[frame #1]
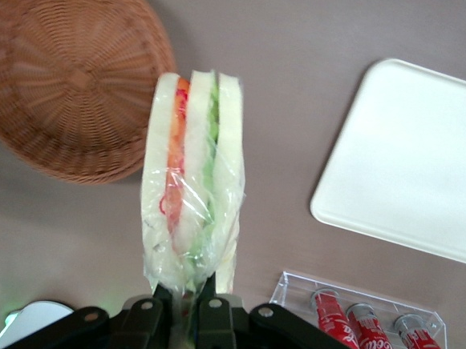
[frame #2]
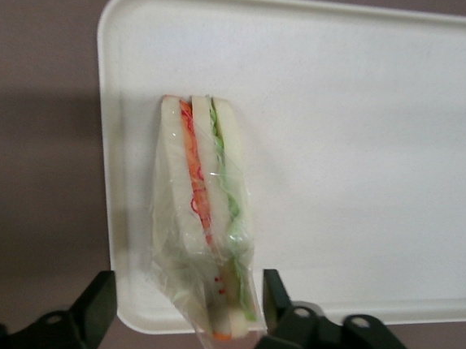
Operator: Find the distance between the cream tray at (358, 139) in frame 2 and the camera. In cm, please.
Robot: 25.1
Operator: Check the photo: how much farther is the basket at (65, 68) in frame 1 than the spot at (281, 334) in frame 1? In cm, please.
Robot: 34.2
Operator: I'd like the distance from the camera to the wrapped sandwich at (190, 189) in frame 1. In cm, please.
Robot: 14.9
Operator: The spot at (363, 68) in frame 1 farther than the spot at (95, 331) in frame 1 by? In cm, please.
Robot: 33.6
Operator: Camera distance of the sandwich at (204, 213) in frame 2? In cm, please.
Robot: 18.3
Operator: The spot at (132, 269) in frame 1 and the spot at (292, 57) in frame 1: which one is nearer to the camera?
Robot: spot at (292, 57) in frame 1
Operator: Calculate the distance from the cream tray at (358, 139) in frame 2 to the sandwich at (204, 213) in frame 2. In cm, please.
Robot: 14.3
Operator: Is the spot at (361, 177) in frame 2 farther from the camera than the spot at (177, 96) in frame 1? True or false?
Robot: true
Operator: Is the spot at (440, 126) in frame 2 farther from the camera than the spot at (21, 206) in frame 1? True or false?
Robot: false
